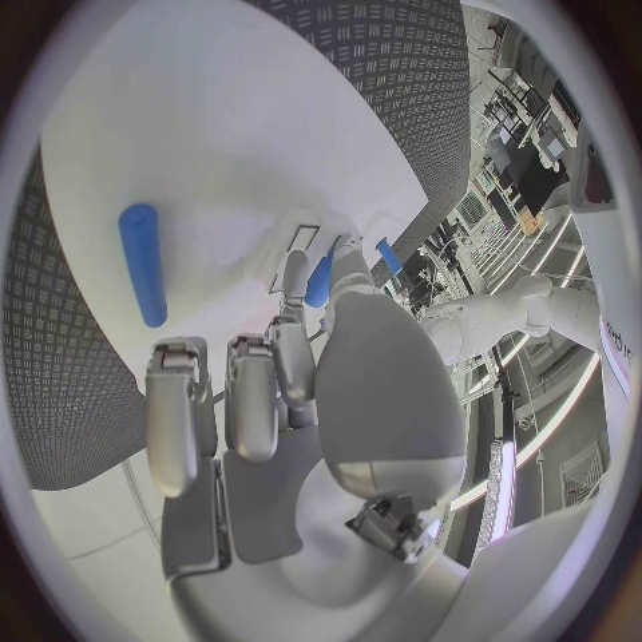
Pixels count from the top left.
Q1. Farther one, the spot at [233, 246] or the spot at [165, 273]? Reply in plain English.
A1. I'd go with the spot at [233, 246].

Q2. farther from camera: the spot at [203, 163] or the spot at [383, 240]? Reply in plain English.
A2. Farther: the spot at [383, 240]

Q3. Tell me the distance between the camera and the spot at [359, 183]. A rough figure will do. Reply in plain English.
A3. Depth: 12 cm.

Q4. Find the depth of the spot at [454, 344]. A rough figure will do. Reply in plain English.
A4. 31 cm from the camera.

Q5. I need the actual distance from the spot at [359, 183] to the spot at [203, 163], not the on-screen one. A rough figure will do. Reply in plain English.
A5. Best guess: 11 cm.

